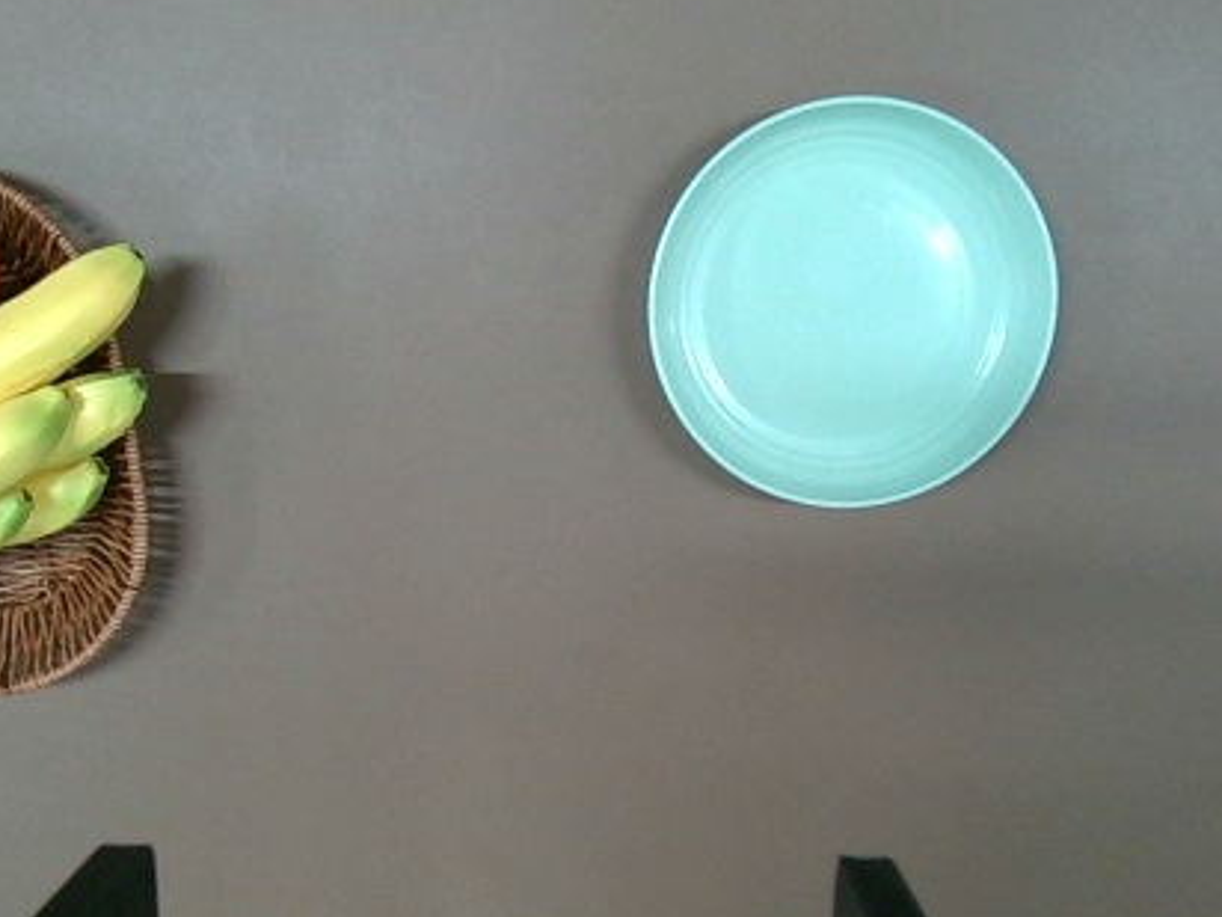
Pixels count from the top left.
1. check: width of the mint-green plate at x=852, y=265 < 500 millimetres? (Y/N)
Y.
